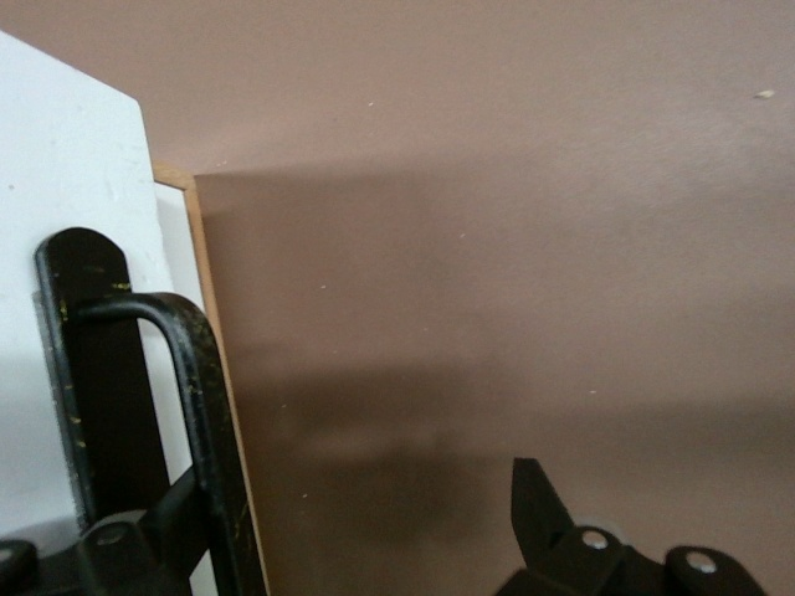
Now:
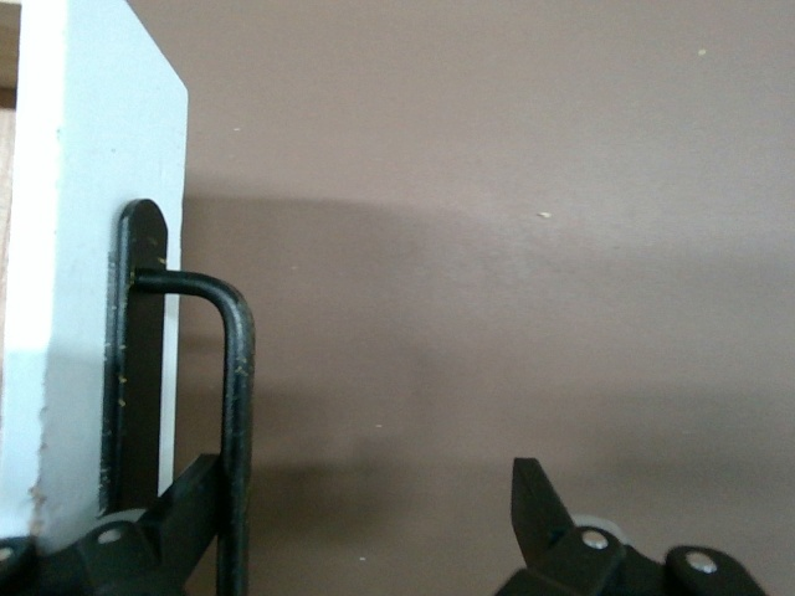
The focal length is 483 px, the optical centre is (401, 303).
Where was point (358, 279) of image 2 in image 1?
[536, 232]
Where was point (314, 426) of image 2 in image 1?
[518, 401]
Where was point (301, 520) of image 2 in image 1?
hidden
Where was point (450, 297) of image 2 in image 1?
[651, 228]
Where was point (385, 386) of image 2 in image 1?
[591, 346]
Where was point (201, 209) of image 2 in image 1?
[355, 196]
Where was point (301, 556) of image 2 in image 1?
hidden
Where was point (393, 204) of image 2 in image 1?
[559, 136]
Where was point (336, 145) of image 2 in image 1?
[479, 88]
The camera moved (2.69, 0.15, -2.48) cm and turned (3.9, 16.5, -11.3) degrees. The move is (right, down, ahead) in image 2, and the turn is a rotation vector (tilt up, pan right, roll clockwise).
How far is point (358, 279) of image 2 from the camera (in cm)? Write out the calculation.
Match in image 1: (536, 232)
Lens distortion: small
With the camera's turn undone = (536, 232) rotated by (-3.9, -16.5, 11.3) degrees = (401, 281)
Disparity in x = 401 − 358 = 43 px
Pixels from centre = 401 − 401 = 0 px
Depth = (focal length × move right − pixels from centre × move ahead) ÷ disparity = (483 × 2.69 − 0 × (-2.48)) ÷ 43 = (1299.27 − 0) ÷ 43 = 1299.27 ÷ 43 = 30.2 cm
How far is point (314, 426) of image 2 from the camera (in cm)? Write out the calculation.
Match in image 1: (518, 401)
Lens distortion: small
With the camera's turn undone = (518, 401) rotated by (-3.9, -16.5, 11.3) degrees = (354, 441)
Disparity in x = 354 − 314 = 40 px
Pixels from centre = 354 − 401 = -47 px
Depth = (focal length × move right − pixels from centre × move ahead) ÷ disparity = (483 × 2.69 − (-47) × (-2.48)) ÷ 40 = (1299.27 − 116.56) ÷ 40 = 1182.71 ÷ 40 = 29.6 cm
